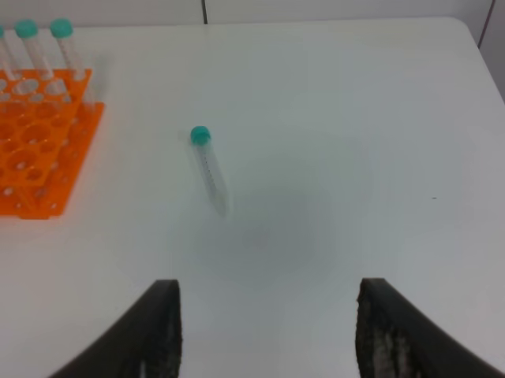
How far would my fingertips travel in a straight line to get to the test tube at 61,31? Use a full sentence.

Measured at the fingertips, my distance to the test tube at 61,31 is 234 mm.

